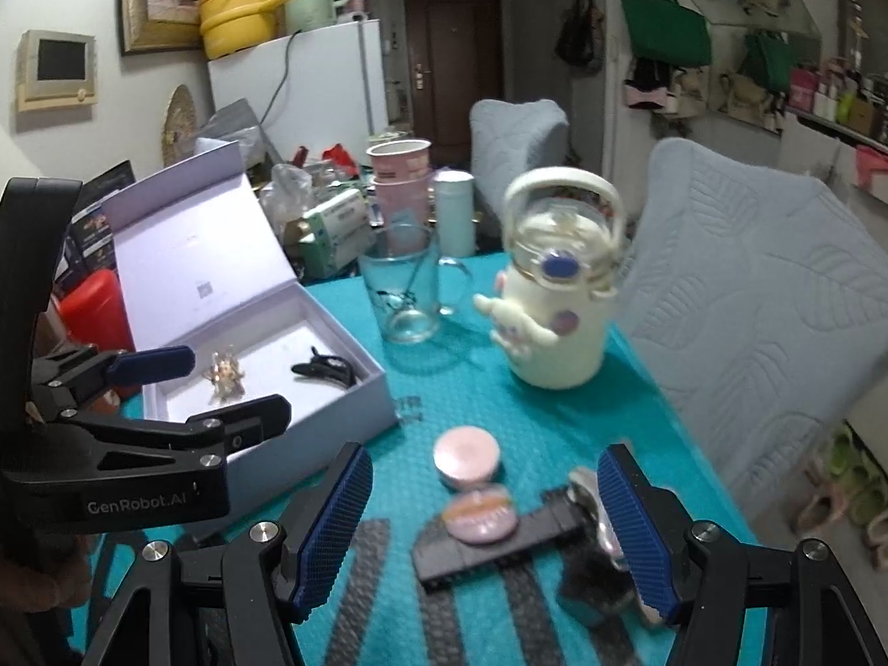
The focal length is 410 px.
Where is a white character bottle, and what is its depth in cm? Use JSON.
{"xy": [560, 286], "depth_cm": 29.2}
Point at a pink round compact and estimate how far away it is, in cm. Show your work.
Pixel: (466, 457)
Endpoints: (435, 467), (499, 446)
Size in pixels = √((499 - 435)² + (467 - 446)²) = 67 px
Physical size ≈ 5.1 cm
Depth = focal length × physical size / size in pixels = 410 × 5.1 / 67 = 31.2 cm
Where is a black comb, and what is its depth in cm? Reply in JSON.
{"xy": [501, 543], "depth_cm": 24.4}
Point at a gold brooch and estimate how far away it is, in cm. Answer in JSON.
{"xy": [227, 375], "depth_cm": 36.4}
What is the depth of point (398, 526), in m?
0.273
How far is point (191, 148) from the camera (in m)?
0.572
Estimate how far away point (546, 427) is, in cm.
34.4
